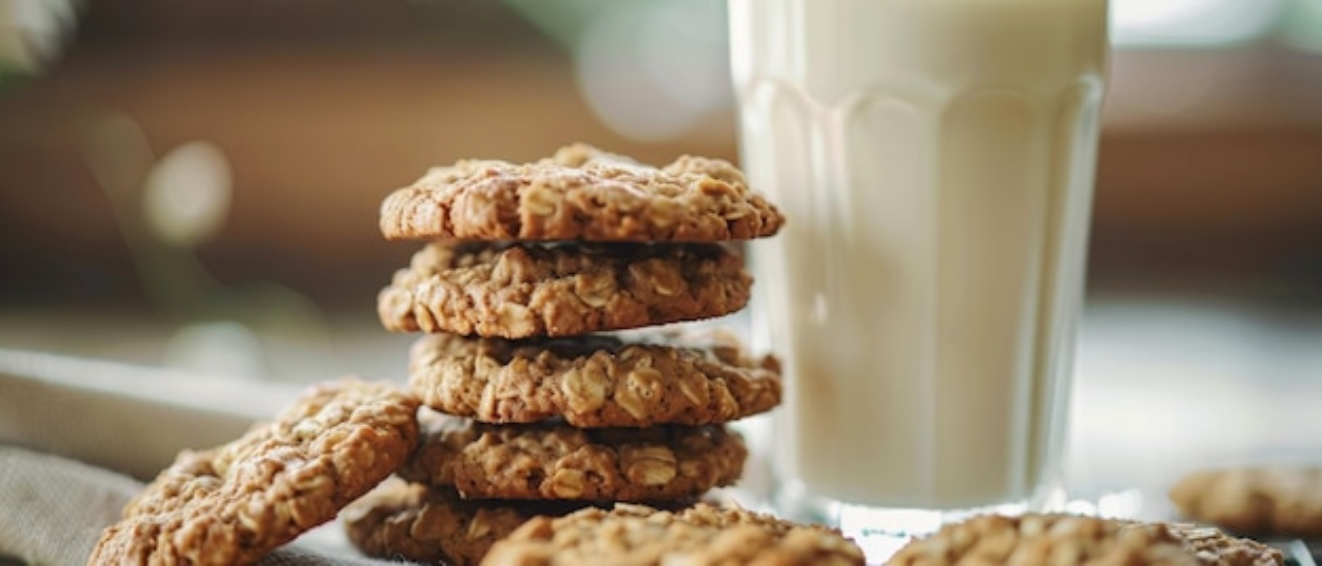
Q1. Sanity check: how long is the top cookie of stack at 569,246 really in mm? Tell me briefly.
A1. About 74 millimetres.

